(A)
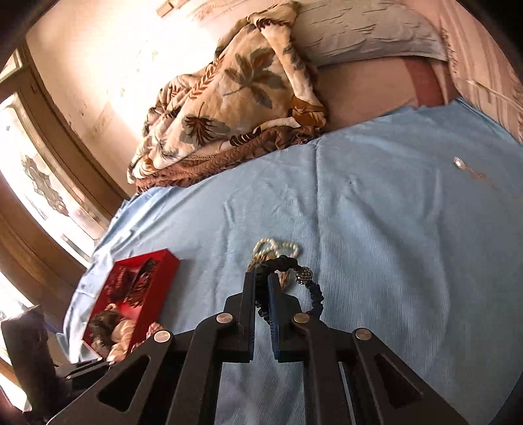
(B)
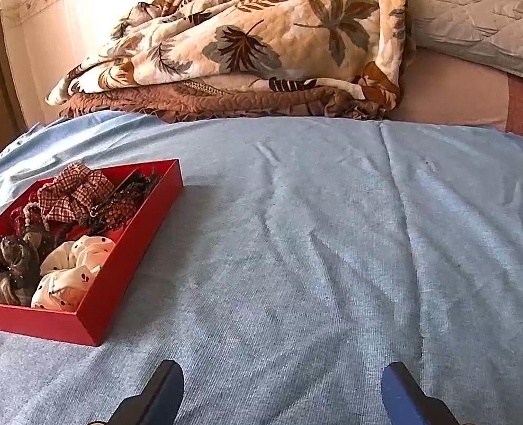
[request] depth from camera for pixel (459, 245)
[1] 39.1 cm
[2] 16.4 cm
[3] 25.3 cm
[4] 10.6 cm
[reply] [3] 25.3 cm
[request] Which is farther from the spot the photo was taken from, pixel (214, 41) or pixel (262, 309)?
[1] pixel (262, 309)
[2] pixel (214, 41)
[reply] [2] pixel (214, 41)
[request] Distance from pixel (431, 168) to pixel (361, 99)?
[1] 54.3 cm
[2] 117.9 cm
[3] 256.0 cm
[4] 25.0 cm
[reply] [4] 25.0 cm
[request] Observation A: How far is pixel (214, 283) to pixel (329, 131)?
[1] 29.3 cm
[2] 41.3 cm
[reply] [2] 41.3 cm
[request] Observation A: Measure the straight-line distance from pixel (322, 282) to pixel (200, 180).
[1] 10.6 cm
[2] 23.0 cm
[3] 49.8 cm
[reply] [3] 49.8 cm
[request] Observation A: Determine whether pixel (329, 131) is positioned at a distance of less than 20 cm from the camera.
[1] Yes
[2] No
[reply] [2] No
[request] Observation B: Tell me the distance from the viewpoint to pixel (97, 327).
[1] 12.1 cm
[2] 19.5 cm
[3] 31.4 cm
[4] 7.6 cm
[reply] [2] 19.5 cm
